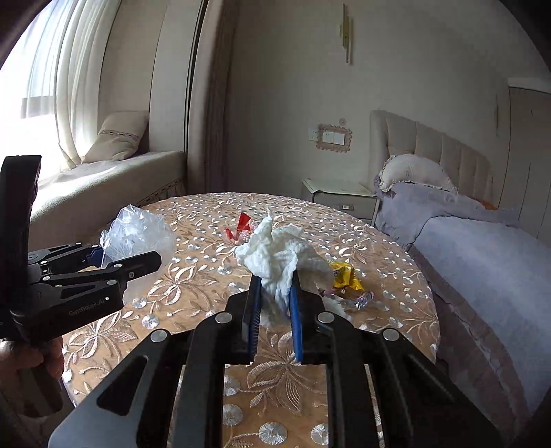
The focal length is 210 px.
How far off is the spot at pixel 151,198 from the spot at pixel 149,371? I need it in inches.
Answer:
32.2in
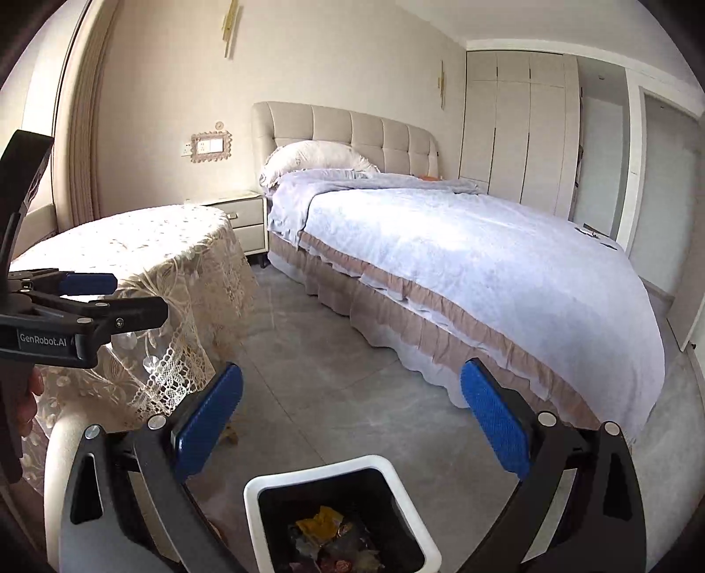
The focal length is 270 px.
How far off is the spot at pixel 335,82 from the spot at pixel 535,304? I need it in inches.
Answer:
80.9in
